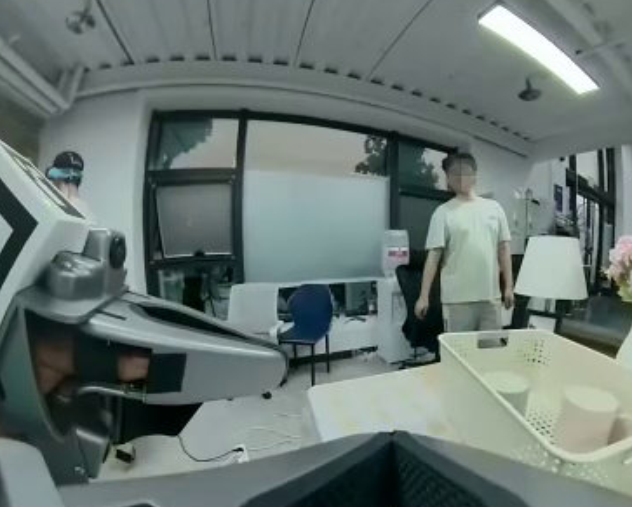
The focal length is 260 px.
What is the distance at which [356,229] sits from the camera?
3.01 m

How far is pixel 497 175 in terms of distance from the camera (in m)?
3.00

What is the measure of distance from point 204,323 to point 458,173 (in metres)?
1.59

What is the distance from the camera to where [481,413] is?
236mm

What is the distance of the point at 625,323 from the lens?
1.99 metres

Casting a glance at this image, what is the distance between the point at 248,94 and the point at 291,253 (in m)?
1.62

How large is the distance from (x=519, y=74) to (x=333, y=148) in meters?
2.07

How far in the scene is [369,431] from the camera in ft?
1.22

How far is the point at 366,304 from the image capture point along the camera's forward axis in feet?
10.19

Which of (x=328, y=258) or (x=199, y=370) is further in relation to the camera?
(x=328, y=258)

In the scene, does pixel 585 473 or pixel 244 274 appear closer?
pixel 585 473

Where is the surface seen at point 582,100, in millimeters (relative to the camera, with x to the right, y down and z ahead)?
(2614, -1869, 1768)

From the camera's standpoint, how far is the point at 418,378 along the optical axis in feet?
1.77

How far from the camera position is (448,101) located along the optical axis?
269.1 cm

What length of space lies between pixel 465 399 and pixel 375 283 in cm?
286.7

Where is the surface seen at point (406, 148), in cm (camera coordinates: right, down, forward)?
(106.7, -135.5, 316.4)

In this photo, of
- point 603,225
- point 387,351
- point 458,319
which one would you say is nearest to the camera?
point 458,319

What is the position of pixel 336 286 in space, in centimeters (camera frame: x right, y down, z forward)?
(23.0, 37.5, 303.6)

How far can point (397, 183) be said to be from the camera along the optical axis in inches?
121.18

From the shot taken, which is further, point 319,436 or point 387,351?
point 387,351

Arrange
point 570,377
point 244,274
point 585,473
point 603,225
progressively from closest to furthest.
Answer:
point 585,473 → point 570,377 → point 244,274 → point 603,225

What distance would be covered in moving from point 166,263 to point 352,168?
221.2cm

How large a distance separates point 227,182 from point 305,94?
114.2 cm
